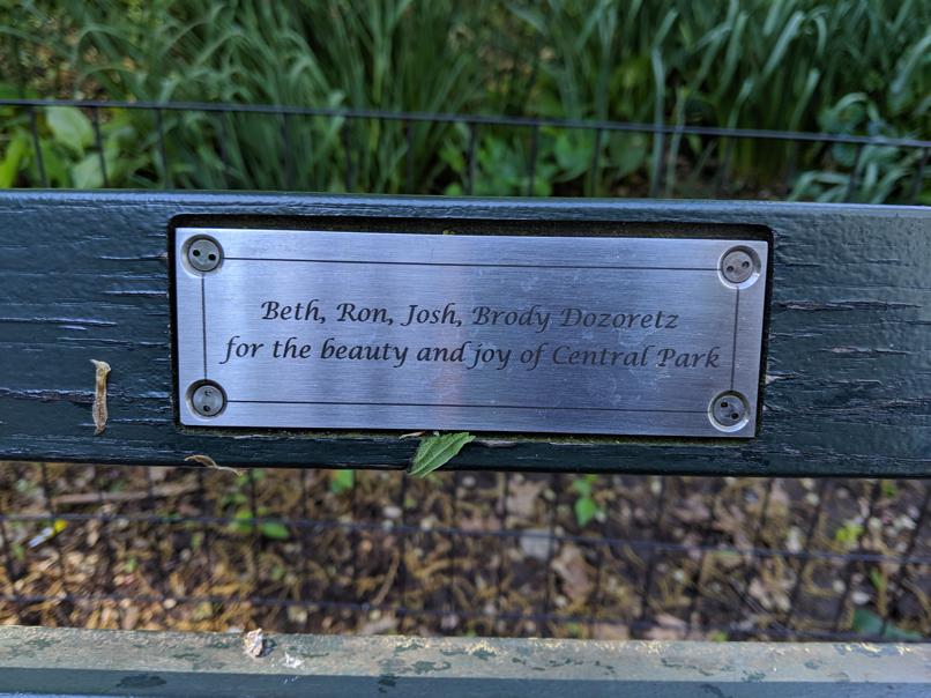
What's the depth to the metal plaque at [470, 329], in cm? 26.9
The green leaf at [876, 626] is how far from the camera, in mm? 502
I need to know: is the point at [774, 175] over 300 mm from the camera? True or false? true
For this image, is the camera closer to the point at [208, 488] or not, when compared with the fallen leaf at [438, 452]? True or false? false
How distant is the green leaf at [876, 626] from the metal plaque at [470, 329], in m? 0.313
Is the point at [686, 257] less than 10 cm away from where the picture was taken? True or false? false
